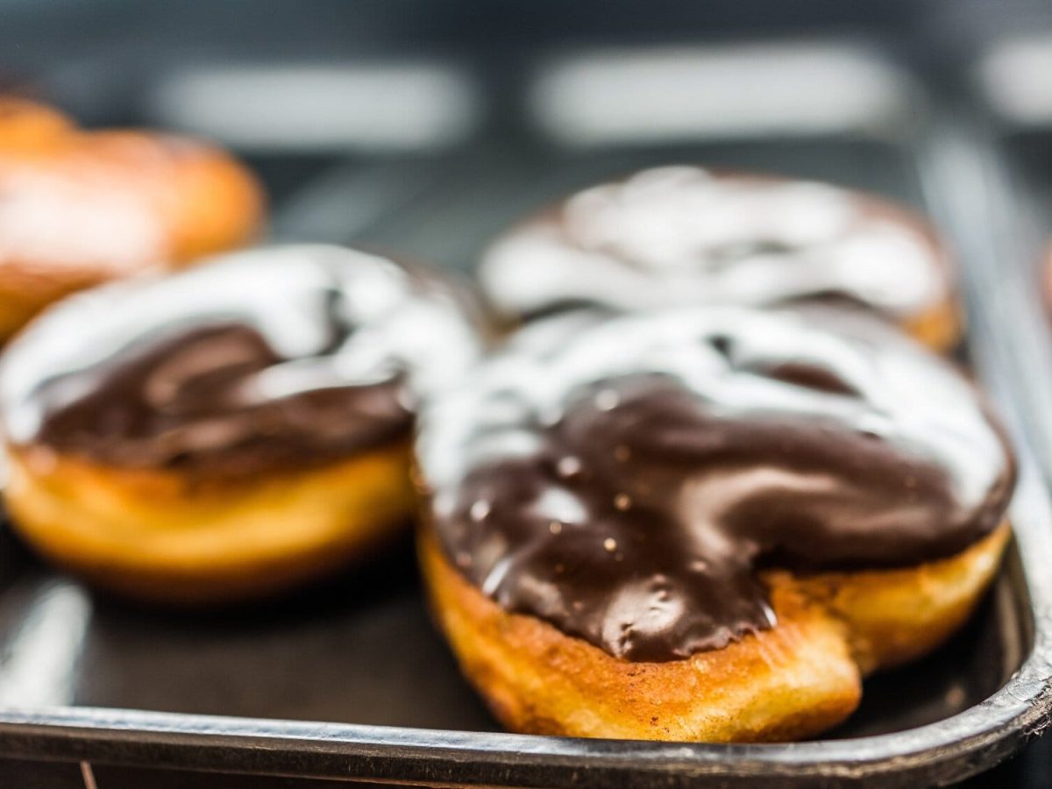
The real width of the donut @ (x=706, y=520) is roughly 3.6 inches.
